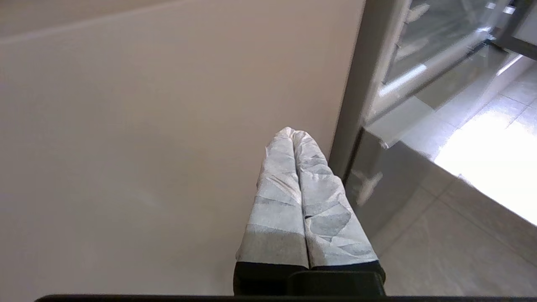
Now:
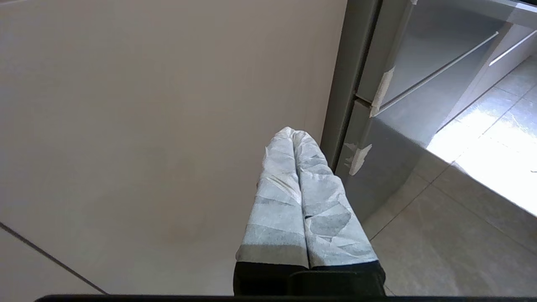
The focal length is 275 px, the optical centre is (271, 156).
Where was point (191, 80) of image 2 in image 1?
[181, 125]
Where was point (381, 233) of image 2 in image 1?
[388, 251]
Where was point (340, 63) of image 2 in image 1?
[349, 89]
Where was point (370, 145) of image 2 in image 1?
[378, 173]
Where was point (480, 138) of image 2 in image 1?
[486, 148]
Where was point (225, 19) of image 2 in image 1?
[220, 55]
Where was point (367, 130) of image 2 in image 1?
[377, 161]
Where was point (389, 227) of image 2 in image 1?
[395, 245]
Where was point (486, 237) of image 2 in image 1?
[497, 256]
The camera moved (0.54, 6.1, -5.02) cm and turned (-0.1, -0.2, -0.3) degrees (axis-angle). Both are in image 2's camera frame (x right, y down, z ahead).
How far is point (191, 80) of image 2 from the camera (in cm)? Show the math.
Same point in image 1: (181, 125)
Lens distortion: small
Without the rotation = (181, 125) rotated by (0.1, 0.2, 0.3) degrees = (182, 124)
Parallax in y = 124 − 80 = 44 px
Pixels from centre = 124 − 156 = -32 px
Depth = (focal length × move down − pixels from centre × move ahead) / parallax = (275 × 6.1 − (-32) × (-5.02)) / 44 = (1677.5 − 160.64) / 44 = 1516.86 / 44 = 34.5 cm
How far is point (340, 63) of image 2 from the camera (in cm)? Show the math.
Same point in image 1: (349, 89)
Lens distortion: small
Without the rotation = (349, 89) rotated by (0.1, 0.2, 0.3) degrees = (350, 89)
Parallax in y = 89 − 63 = 26 px
Pixels from centre = 89 − 156 = -67 px
Depth = (focal length × move down − pixels from centre × move ahead) / parallax = (275 × 6.1 − (-67) × (-5.02)) / 26 = (1677.5 − 336.34) / 26 = 1341.16 / 26 = 51.6 cm
